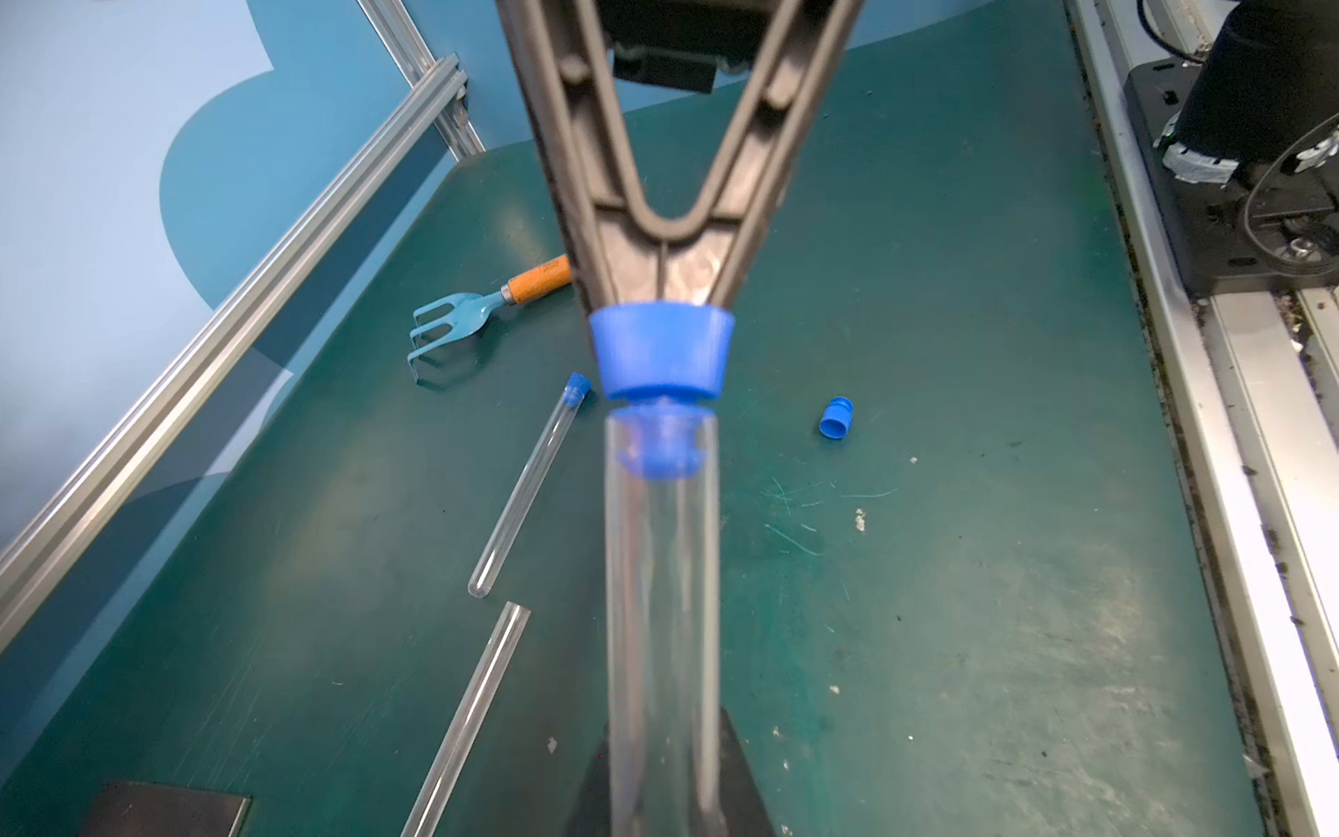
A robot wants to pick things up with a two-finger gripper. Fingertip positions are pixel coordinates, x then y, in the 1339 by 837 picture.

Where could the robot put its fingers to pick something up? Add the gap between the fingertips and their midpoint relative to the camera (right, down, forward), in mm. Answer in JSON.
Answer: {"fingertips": [[799, 419], [875, 416]], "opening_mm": 40, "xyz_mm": [99, -20, 264]}

